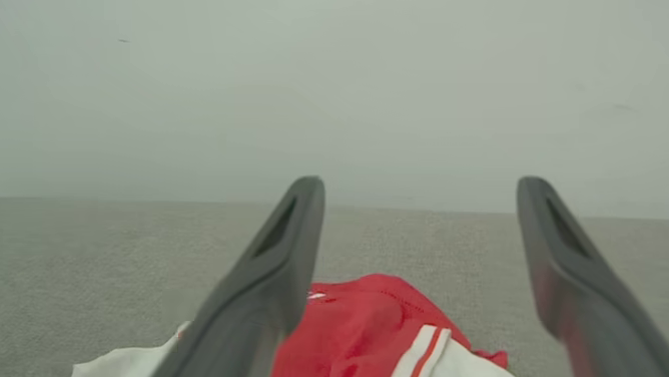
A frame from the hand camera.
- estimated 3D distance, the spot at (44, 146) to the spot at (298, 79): 44.9 cm.
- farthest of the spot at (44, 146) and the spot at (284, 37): The spot at (44, 146).
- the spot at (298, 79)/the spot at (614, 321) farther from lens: The spot at (298, 79).
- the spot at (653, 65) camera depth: 52.0 cm.
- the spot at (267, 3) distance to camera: 63.6 cm.
